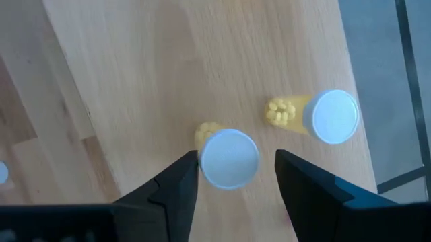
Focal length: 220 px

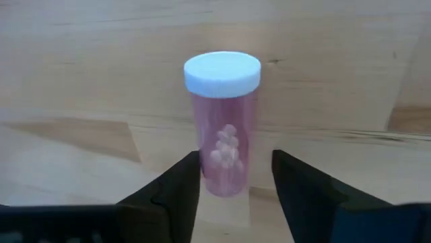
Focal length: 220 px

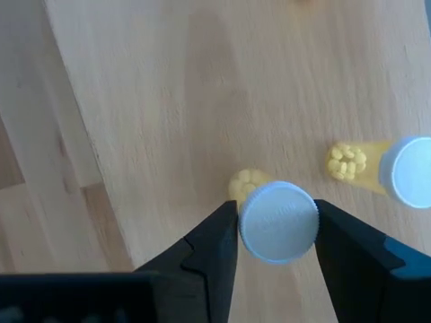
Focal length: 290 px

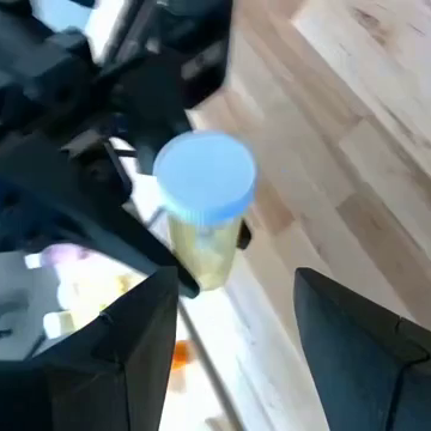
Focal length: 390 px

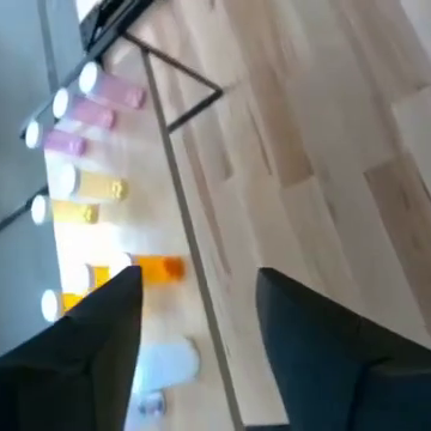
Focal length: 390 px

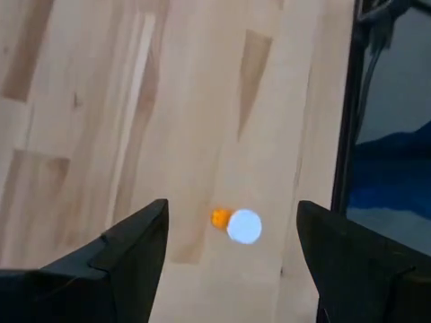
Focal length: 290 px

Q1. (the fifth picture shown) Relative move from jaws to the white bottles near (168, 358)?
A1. left: 1.3 cm, down: 17.1 cm, forward: 17.6 cm

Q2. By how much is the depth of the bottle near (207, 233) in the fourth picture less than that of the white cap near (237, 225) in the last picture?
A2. 12.6 cm

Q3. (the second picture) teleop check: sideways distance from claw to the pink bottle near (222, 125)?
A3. left: 0.9 cm

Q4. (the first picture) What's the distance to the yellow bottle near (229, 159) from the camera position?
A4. ~9.4 cm

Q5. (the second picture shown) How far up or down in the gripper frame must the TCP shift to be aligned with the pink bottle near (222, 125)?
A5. up: 2.4 cm

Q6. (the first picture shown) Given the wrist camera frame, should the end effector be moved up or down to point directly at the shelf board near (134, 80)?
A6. up

